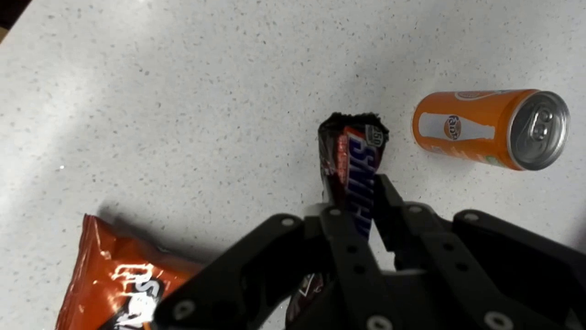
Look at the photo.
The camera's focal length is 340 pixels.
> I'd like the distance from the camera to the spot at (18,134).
22.6 centimeters.
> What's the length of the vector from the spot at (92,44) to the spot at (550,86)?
42.8 centimeters.
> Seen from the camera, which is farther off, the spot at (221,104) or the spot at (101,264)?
The spot at (221,104).
